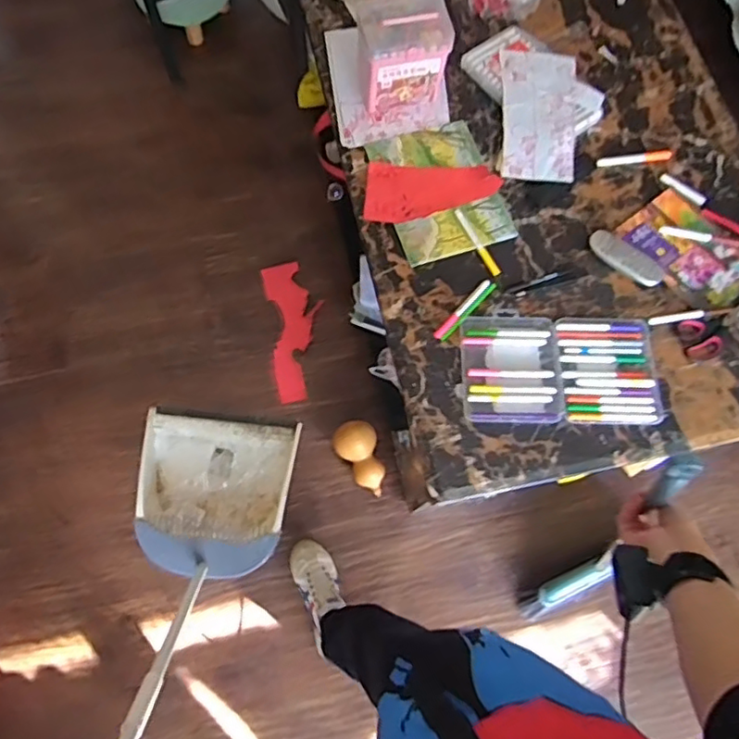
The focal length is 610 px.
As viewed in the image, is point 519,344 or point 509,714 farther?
point 519,344

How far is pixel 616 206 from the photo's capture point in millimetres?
1197

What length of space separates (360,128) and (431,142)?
14.5 cm

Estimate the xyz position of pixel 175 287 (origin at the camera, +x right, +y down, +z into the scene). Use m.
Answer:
(-0.527, -0.222, 1.609)

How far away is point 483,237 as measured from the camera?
115.2cm

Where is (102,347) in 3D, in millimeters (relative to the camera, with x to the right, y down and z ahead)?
(-703, -57, 1551)

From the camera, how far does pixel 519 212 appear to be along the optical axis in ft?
3.877

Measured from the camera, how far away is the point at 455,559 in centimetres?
140.0

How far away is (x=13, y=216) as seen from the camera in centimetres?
161.5

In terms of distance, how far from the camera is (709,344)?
1.114 m

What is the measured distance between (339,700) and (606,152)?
1.257 m

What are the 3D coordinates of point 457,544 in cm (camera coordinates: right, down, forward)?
(19.8, 39.5, 140.4)

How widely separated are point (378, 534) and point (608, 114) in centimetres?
101.8

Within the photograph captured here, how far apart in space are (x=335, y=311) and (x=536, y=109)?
64.0cm

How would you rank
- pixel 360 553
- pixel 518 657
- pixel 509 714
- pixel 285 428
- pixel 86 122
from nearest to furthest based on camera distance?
pixel 509 714 → pixel 518 657 → pixel 285 428 → pixel 360 553 → pixel 86 122

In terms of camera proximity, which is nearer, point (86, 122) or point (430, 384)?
point (430, 384)

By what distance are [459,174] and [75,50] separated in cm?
138.4

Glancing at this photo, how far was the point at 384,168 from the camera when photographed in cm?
118.0

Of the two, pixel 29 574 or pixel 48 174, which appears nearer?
pixel 29 574

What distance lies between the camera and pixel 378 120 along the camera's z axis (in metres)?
1.226

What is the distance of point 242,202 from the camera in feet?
5.482

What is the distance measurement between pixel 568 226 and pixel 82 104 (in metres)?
1.473

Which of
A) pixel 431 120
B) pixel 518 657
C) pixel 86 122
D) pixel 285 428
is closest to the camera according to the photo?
pixel 518 657
